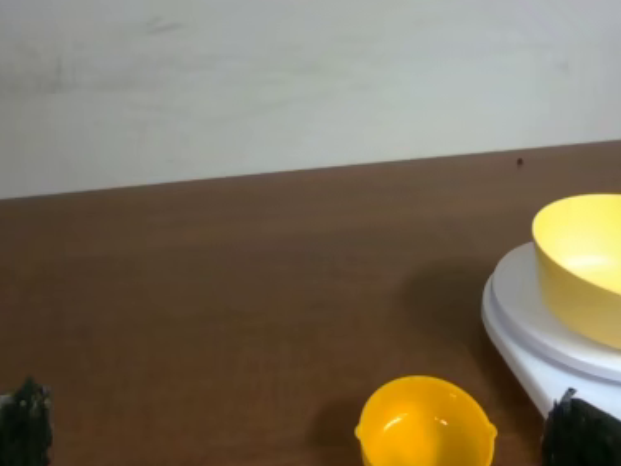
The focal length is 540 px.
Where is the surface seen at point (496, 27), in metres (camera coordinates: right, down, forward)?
(0.205, -0.227, 0.588)

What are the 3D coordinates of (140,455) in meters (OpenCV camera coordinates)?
(-0.094, 0.124, 0.295)

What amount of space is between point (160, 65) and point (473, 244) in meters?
0.362

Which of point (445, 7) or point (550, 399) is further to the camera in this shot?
point (445, 7)

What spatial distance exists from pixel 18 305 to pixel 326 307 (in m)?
0.244

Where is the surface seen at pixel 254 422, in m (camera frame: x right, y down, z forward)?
(-0.033, 0.111, 0.312)

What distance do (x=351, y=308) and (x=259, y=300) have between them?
7.2 cm

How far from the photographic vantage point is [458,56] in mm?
598

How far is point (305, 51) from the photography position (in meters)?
0.571

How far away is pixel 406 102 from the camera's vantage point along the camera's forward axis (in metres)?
0.615

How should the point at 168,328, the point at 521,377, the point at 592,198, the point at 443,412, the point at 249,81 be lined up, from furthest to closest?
the point at 249,81 > the point at 168,328 > the point at 592,198 > the point at 521,377 > the point at 443,412

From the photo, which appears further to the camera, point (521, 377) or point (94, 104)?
point (94, 104)

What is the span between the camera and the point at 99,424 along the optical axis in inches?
12.38

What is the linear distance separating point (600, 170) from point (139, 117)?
1.698 feet

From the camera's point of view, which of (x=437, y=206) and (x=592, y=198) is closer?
(x=592, y=198)

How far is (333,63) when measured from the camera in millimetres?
583

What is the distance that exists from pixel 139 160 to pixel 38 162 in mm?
108

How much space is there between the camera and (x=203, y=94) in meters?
0.577

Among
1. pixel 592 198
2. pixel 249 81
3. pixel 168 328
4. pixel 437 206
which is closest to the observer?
pixel 592 198

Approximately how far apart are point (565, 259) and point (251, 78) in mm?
369

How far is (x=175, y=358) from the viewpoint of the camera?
1.188 feet

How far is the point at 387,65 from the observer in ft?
1.939

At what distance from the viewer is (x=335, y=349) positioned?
36.3cm
